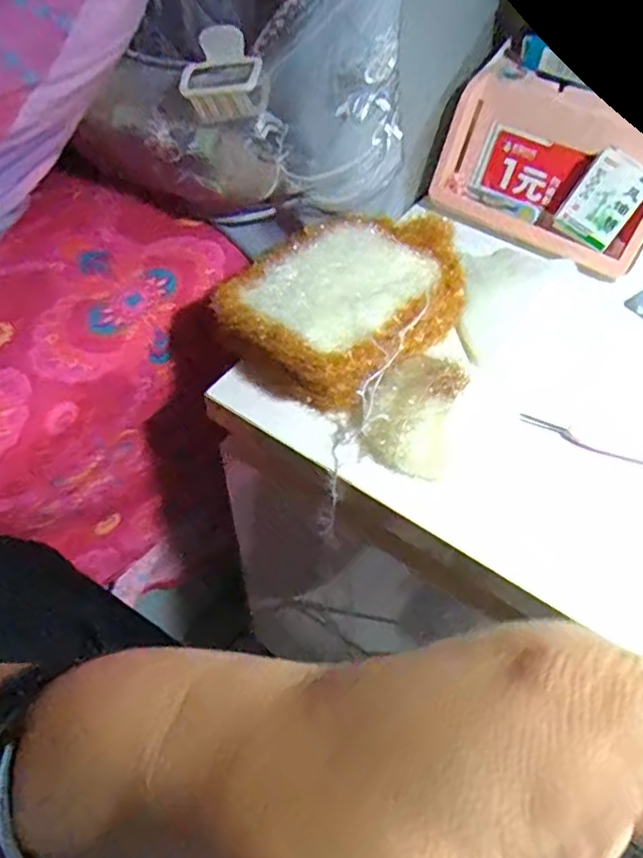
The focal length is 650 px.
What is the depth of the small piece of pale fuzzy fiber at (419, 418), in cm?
35.8
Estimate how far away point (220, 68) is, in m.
0.38
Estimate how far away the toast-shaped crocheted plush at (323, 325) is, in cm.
41.0
